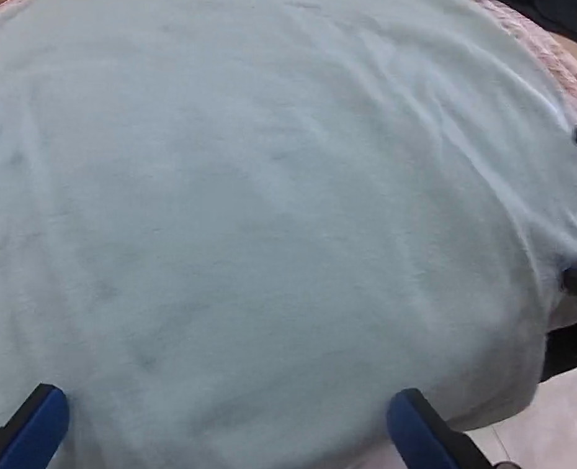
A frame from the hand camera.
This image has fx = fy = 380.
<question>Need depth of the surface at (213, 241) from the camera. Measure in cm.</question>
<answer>Around 12.2 cm.</answer>
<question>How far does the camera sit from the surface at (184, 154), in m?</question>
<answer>Around 0.139 m.</answer>
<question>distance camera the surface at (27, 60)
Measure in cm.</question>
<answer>Around 18.0 cm.</answer>
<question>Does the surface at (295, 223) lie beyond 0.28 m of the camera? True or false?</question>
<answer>False.</answer>
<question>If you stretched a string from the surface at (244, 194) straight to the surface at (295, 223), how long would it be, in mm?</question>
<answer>Around 21 mm.</answer>
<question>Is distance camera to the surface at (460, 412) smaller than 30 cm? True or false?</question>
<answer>True.</answer>
